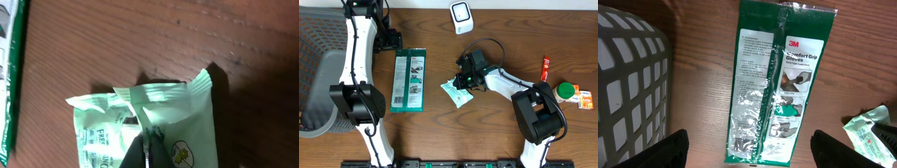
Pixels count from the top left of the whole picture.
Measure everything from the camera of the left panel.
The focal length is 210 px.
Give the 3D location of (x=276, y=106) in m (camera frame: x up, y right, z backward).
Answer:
(-0.008, 0.048, -0.080)

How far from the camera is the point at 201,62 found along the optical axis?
9.2 cm

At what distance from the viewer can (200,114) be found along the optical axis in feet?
0.278

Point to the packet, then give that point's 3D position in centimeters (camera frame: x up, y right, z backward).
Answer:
(189,116), at (-1.3, 1.6, -8.5)

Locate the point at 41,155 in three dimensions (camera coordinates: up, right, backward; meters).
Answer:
(-0.061, -0.092, -0.175)

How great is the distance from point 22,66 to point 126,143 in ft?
0.410

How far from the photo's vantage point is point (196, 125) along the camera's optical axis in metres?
0.084

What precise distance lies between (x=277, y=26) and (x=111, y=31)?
0.258 feet

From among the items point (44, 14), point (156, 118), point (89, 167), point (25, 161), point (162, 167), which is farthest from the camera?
point (25, 161)

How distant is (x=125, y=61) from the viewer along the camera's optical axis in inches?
4.45

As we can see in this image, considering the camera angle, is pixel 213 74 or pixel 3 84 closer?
pixel 213 74

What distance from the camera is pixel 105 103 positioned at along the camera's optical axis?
0.376 feet

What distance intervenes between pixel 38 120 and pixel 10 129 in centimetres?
4.2

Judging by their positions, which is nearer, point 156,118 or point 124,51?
point 156,118

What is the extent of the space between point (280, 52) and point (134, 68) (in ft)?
0.214

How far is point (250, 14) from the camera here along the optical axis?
79 millimetres

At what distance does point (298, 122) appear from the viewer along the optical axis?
7.7 cm

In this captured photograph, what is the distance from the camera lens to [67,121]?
5.87 inches
